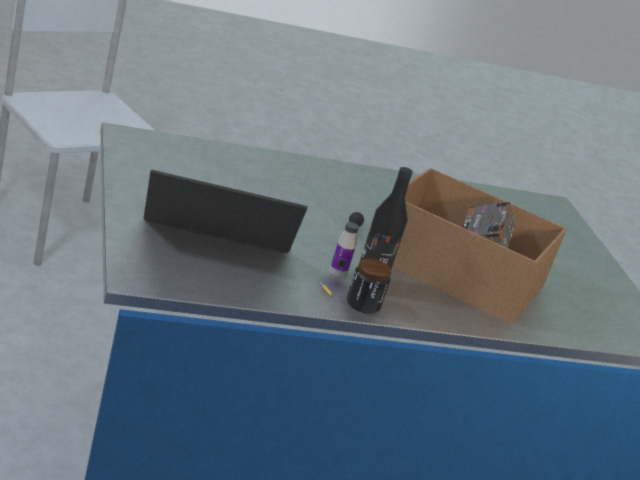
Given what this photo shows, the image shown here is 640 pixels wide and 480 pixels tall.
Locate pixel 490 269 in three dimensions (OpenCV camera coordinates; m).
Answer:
(0.395, 0.068, 2.572)

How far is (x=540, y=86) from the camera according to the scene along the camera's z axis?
7200 millimetres

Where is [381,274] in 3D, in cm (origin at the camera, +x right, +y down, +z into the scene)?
(13.4, 7.5, 242.3)

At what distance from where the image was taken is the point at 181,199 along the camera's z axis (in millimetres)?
2465

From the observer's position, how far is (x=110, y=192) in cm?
265.2

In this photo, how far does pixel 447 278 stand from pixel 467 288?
0.053 m

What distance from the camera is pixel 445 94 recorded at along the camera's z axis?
6.556m

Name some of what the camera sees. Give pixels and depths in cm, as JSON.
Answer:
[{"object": "bottle", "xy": [389, 223], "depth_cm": 246.8}, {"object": "jar", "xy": [369, 285], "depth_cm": 242.4}]

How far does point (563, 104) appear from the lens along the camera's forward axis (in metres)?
6.985

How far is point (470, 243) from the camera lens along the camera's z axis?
257.5 cm

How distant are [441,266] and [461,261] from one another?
54mm

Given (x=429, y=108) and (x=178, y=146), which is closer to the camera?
(x=178, y=146)

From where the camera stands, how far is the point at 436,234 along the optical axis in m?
2.608

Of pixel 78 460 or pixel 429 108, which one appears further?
pixel 429 108

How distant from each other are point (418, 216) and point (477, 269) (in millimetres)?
186

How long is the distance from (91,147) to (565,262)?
5.315ft

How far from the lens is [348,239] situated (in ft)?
8.325

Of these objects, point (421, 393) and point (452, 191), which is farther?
point (452, 191)
